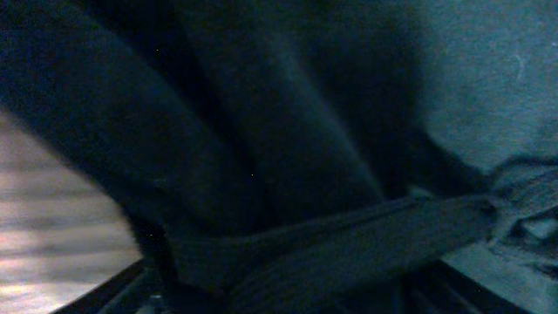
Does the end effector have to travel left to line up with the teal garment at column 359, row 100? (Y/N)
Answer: N.
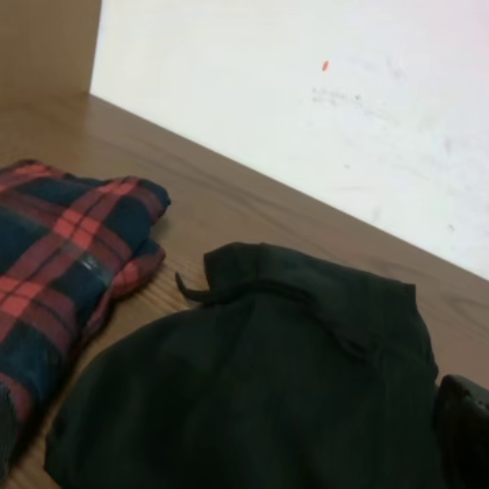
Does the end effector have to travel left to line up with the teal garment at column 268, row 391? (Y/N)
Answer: N.
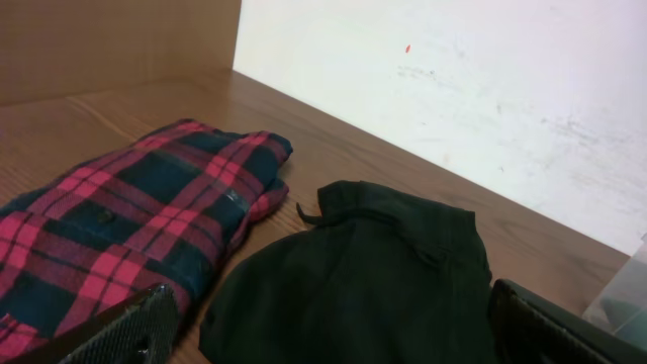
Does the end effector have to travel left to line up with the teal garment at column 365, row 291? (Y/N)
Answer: N.
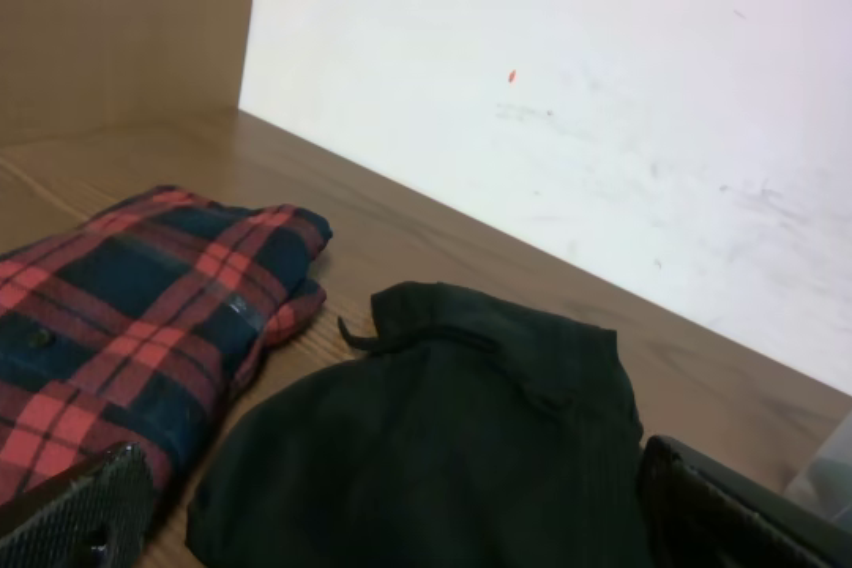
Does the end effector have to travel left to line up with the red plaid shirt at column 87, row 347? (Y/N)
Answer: Y.
